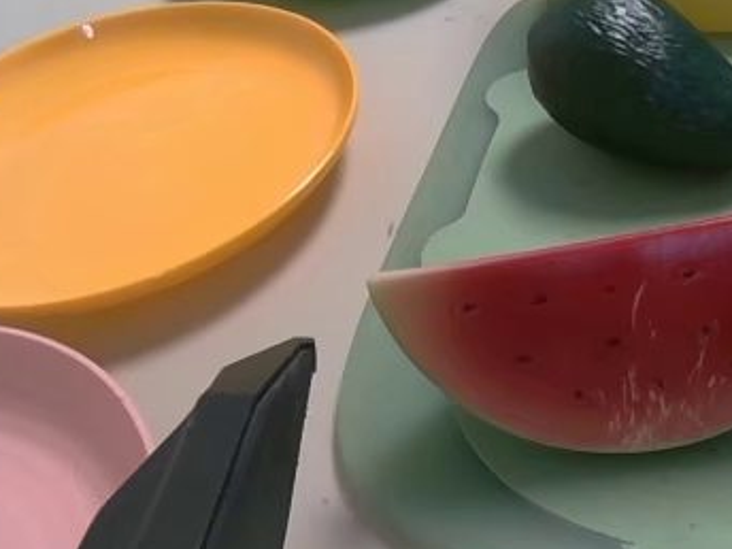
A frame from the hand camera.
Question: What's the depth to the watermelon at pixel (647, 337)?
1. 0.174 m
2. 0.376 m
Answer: 1

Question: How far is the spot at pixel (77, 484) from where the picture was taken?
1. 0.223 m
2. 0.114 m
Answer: 1

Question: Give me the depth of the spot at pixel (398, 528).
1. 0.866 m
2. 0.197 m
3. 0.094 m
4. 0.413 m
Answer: 2

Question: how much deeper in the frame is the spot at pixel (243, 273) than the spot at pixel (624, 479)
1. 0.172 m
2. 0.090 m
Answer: 2

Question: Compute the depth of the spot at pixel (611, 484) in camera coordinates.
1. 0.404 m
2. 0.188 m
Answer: 2

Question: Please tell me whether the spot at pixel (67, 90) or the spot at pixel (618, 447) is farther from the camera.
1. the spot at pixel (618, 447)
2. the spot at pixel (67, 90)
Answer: 2

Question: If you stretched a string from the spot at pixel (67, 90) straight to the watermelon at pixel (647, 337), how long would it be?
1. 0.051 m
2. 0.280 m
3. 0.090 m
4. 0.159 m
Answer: 2

